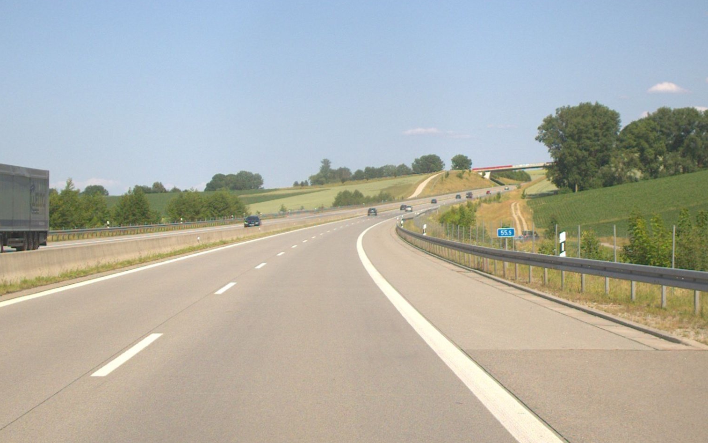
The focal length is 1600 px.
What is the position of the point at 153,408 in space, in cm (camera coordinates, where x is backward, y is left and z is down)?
(-1318, 165, 153)

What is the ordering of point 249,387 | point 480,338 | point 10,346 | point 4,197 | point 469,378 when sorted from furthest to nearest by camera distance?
point 4,197 > point 480,338 > point 10,346 > point 469,378 > point 249,387

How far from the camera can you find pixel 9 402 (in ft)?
44.6

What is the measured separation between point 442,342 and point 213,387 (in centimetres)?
632

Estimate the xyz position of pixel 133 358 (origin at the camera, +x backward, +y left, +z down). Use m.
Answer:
(-17.92, 2.48, 1.52)

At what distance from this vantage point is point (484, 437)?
1166cm

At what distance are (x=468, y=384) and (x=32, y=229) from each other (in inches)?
2293

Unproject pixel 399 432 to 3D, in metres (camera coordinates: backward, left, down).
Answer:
(-11.84, -0.33, 1.55)

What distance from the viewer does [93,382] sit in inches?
599

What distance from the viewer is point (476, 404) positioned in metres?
13.7

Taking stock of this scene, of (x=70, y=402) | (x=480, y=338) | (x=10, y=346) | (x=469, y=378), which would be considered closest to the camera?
(x=70, y=402)

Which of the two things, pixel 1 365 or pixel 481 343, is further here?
pixel 481 343

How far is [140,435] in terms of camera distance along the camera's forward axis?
11580 mm

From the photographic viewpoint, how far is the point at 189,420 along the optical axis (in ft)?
40.5

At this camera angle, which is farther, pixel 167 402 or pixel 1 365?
pixel 1 365

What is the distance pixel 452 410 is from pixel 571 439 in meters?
1.89

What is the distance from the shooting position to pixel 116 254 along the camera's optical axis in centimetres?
5041

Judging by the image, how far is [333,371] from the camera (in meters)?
16.6

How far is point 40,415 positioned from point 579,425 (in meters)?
4.24

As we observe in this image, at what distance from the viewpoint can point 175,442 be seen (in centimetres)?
1116

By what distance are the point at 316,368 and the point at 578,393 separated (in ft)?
10.9

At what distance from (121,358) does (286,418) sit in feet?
18.9

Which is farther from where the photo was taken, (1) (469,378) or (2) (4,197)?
(2) (4,197)
